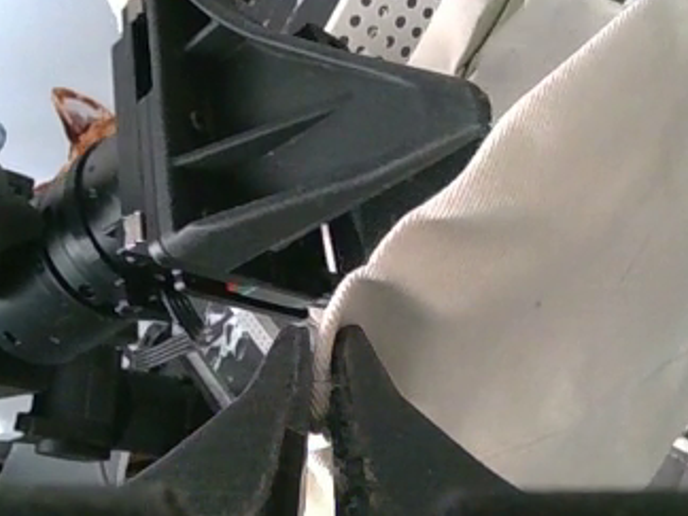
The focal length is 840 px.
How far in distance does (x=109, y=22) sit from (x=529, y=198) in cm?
73.9

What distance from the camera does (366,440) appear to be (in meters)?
0.091

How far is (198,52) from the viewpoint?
0.224m

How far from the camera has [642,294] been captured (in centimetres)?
19.0

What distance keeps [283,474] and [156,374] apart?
0.583 metres

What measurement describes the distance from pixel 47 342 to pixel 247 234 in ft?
0.406

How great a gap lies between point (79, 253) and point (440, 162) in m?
0.123

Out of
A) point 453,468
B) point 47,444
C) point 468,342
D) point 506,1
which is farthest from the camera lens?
point 47,444

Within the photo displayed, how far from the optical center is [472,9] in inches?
18.81

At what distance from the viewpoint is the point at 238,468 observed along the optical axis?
8.2 centimetres

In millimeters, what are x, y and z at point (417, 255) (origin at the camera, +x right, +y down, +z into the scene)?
(13, 0, 151)

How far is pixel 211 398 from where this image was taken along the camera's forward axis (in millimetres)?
660

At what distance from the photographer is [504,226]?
16.2 cm

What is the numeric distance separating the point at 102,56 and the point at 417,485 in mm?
822

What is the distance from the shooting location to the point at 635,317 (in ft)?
0.629

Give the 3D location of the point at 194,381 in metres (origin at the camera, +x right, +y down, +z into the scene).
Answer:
(-0.121, 0.099, 0.676)

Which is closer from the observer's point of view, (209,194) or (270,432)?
(270,432)

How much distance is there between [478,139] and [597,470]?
87 millimetres

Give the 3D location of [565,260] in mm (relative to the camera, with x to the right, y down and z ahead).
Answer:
(46, 0, 173)

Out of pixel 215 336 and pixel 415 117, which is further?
pixel 215 336

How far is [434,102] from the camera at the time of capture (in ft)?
0.585

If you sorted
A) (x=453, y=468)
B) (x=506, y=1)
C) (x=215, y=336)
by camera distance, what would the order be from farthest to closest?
(x=215, y=336) → (x=506, y=1) → (x=453, y=468)
